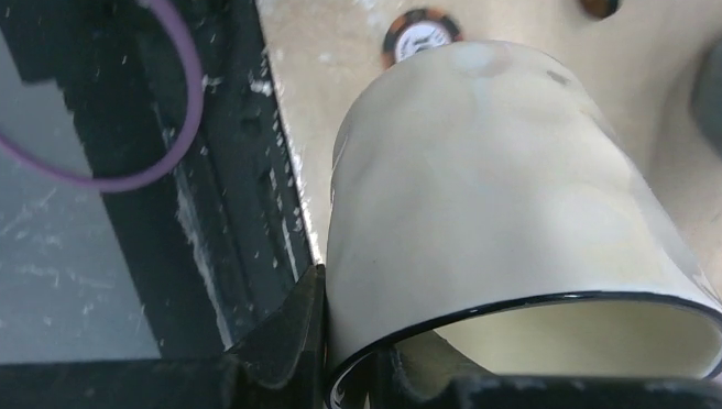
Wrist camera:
Which one is deeper in the image, the spot at (x=628, y=312) or the spot at (x=57, y=97)?
a: the spot at (x=57, y=97) b: the spot at (x=628, y=312)
Answer: a
What's the range from the camera to the spot at (x=291, y=263)?
a: 5 inches b: 11 inches
Answer: b
Compute the depth of the spot at (x=248, y=339) in camera coordinates.
a: 2 inches b: 7 inches c: 3 inches d: 1 inch
Answer: c
Tell me whether the spot at (x=620, y=185) is closer to the camera than the spot at (x=272, y=90).
a: No b: Yes
Answer: b
The spot at (x=543, y=203) closer than 7.8 inches to the lens?
a: No b: Yes
Answer: b
How far is the spot at (x=248, y=339) located from the spot at (x=620, y=185)?
Answer: 3 inches
